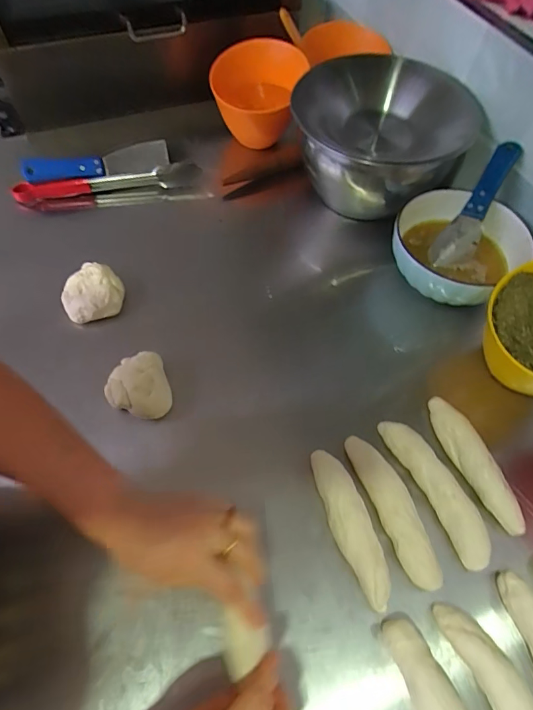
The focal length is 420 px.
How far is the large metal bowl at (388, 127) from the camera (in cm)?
66.6
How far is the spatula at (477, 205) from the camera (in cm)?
58.7
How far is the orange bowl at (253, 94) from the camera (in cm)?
74.7
